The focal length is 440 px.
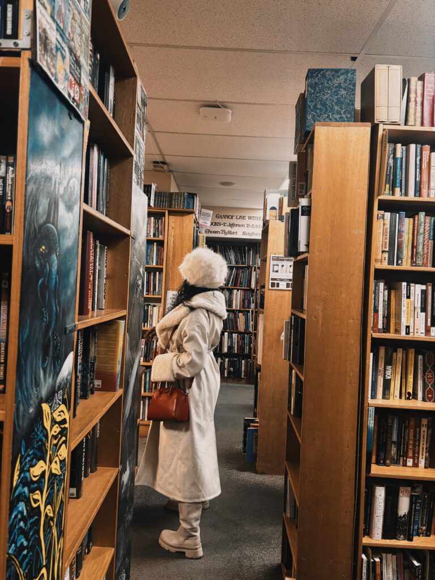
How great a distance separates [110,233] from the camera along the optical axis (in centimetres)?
164

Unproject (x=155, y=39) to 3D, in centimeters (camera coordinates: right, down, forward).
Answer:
(-30, -121, 214)

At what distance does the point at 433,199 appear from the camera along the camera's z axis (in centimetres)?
188

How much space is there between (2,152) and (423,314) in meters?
1.71

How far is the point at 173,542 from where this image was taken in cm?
242

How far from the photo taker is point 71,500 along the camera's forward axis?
1.33 m

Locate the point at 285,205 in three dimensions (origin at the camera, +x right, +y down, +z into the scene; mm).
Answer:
(563, -694, 3650)

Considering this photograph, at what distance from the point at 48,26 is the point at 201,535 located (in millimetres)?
2634

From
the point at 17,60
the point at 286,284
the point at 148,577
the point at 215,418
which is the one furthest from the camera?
the point at 215,418

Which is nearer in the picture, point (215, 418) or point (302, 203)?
point (302, 203)

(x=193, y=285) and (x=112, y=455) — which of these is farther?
(x=193, y=285)

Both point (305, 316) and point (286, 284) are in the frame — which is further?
point (286, 284)

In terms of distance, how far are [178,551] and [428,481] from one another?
4.45 feet

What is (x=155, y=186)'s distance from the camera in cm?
429

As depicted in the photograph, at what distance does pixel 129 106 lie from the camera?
65.5 inches

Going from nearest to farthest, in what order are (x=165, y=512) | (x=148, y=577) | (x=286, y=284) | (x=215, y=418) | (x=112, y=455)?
(x=112, y=455)
(x=148, y=577)
(x=165, y=512)
(x=286, y=284)
(x=215, y=418)

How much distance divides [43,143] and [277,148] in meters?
3.20

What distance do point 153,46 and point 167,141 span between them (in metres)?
1.55

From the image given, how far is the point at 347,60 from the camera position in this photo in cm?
227

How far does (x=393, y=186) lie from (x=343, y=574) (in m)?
1.65

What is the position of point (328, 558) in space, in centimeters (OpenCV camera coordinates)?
(46, 111, 183)

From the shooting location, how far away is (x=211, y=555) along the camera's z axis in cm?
239

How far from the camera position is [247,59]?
2.28m
